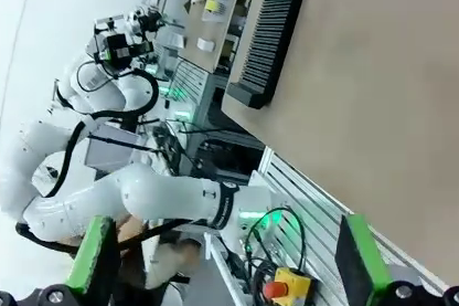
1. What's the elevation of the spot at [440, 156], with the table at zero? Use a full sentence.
Relative to the table, the height of the spot at [440, 156] is 0 millimeters.
